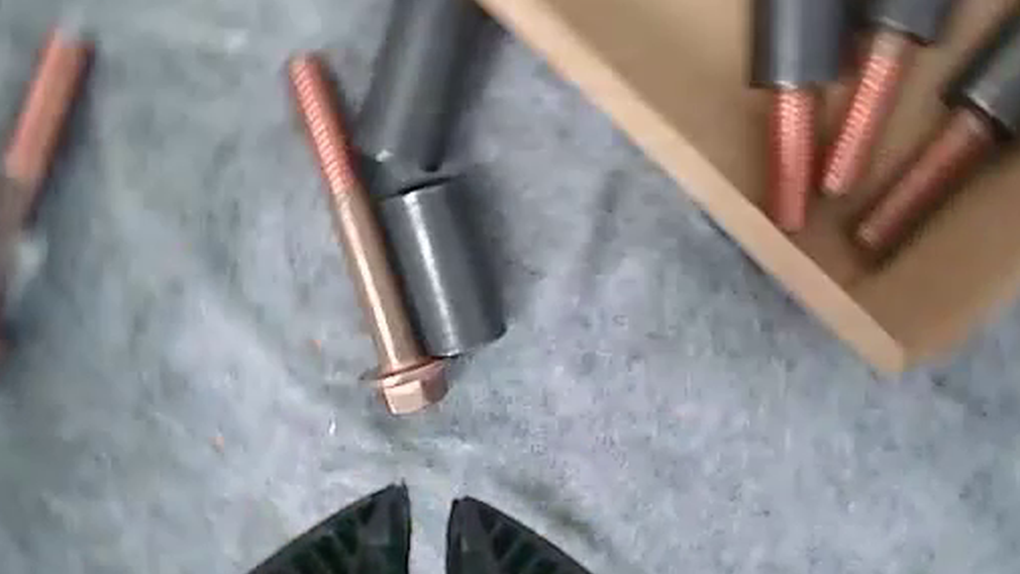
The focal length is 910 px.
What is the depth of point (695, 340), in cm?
20.6
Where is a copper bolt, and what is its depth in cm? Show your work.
Position in the image: (409, 376)
Endpoints: (286, 72), (423, 409)
Apparent size = sqrt((423 - 286)^2 + (409 - 72)^2) = 364 px
Real size: about 7.7 cm
Depth = focal length * real size / apparent size = 910 * 7.7 / 364 = 19.2 cm
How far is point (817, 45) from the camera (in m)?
0.175
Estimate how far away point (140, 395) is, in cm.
21.2
